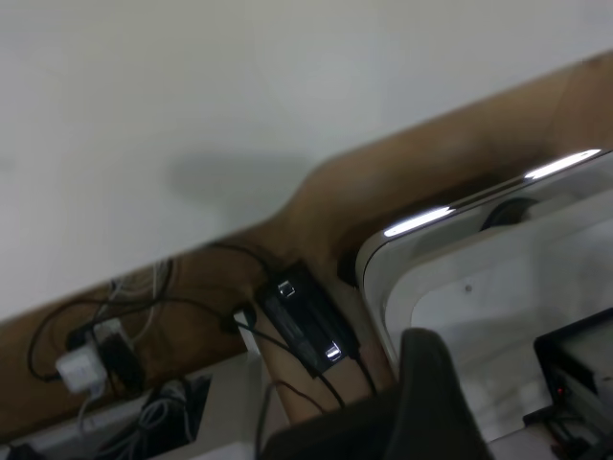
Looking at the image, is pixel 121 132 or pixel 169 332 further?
pixel 169 332

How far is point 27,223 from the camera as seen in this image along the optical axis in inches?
16.13

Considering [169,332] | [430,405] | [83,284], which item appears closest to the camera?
[430,405]

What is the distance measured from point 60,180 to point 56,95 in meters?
0.057

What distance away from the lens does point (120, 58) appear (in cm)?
39.6

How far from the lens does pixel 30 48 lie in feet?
1.282

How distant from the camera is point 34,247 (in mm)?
413

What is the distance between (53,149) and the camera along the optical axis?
1.320ft

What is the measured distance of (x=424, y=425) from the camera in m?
0.090

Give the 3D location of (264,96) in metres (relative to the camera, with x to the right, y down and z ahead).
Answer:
(-0.033, -0.097, 0.406)

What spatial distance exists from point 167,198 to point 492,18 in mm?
258

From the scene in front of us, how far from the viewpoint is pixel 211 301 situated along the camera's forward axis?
0.972m

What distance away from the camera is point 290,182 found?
0.416 metres

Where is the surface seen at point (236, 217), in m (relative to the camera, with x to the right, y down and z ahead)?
(-0.055, -0.014, 0.418)

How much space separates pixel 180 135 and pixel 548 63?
0.262m

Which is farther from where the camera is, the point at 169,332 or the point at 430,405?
the point at 169,332

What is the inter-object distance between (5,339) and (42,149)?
675mm

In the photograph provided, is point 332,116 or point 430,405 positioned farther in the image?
point 332,116

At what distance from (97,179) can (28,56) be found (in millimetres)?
91

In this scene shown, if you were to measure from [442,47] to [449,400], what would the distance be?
0.356 m

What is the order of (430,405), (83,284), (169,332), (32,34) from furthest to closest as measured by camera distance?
(169,332)
(83,284)
(32,34)
(430,405)

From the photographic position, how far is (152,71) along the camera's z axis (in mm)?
398

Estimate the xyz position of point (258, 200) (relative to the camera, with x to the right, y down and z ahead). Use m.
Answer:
(-0.039, -0.026, 0.418)
